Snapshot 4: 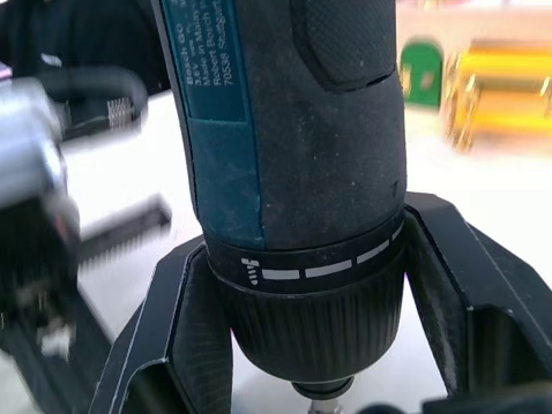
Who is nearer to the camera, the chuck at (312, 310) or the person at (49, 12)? The chuck is the nearer one.
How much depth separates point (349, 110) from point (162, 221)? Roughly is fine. Looks like 134 millimetres.
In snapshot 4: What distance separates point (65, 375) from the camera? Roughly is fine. 132 millimetres or so.
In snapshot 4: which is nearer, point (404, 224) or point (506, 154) Point (404, 224), it seems.
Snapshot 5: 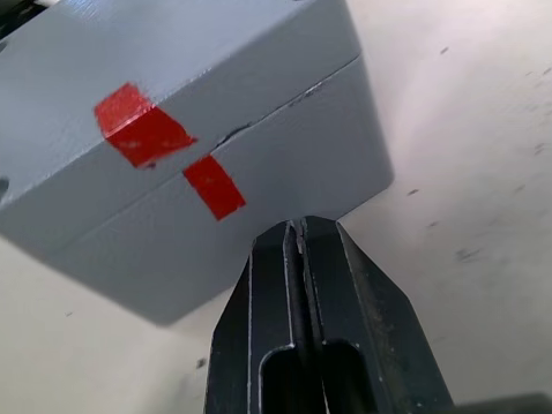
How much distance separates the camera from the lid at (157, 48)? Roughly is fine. 78 millimetres.
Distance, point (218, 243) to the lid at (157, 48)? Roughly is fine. Approximately 40 millimetres.
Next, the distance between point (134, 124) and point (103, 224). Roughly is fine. Estimated: 21 millimetres.
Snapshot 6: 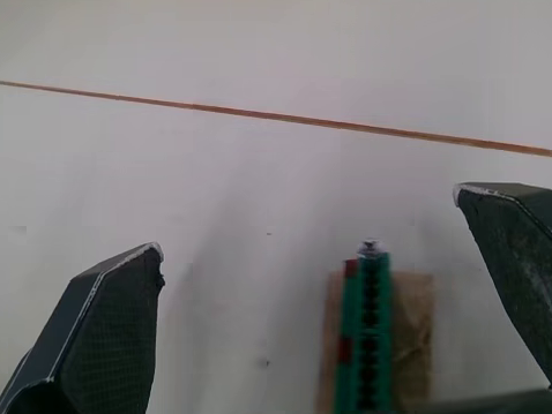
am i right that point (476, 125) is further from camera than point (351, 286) yes
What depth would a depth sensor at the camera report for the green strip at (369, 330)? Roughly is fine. Roughly 102 millimetres.
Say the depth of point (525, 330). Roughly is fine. Its depth is about 79 millimetres.
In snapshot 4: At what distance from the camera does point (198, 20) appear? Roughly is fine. Its depth is about 60 millimetres.
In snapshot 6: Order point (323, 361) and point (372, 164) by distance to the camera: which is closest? The closer one is point (323, 361).
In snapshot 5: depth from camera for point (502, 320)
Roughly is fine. About 89 millimetres.
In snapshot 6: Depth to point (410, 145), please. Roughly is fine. Around 147 millimetres.
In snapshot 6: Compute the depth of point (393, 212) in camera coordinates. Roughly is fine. 133 millimetres from the camera.
